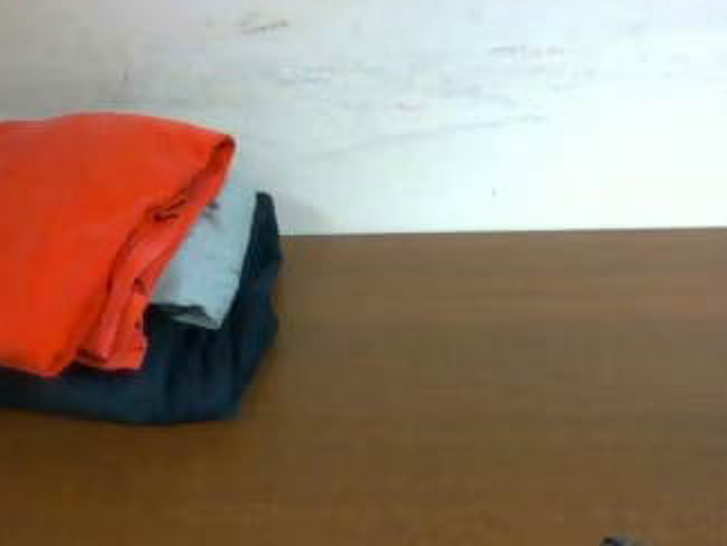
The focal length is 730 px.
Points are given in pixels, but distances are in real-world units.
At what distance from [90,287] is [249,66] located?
0.925 ft

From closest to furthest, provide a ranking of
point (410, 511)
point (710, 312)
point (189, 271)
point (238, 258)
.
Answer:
point (410, 511) < point (189, 271) < point (238, 258) < point (710, 312)

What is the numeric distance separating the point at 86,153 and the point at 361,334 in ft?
0.682

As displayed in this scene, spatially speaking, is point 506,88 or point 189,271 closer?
point 189,271

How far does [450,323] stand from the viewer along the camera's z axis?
49.8 cm

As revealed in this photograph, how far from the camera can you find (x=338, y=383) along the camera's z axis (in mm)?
429

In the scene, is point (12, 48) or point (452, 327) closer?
point (452, 327)

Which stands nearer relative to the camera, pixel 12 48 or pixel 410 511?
pixel 410 511

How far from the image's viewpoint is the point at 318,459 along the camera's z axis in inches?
14.37

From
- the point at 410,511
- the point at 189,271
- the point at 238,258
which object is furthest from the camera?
the point at 238,258

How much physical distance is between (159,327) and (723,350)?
33.7cm

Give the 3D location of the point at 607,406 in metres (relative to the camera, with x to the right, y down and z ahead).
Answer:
(0.131, 0.074, 0.418)

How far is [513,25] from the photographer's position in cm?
57.6

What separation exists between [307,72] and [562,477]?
14.24 inches

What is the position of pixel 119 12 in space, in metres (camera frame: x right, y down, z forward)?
(-0.189, -0.201, 0.550)

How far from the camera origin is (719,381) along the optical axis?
443 mm

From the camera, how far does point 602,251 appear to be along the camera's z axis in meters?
0.606

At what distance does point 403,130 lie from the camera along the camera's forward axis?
0.603 meters

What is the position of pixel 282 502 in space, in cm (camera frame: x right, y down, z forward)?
(-3.8, 10.9, 33.6)

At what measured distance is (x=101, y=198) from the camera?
0.392 m

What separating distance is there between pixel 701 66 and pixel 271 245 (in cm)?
34.7

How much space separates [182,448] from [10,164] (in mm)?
208

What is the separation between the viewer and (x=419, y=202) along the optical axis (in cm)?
63.0
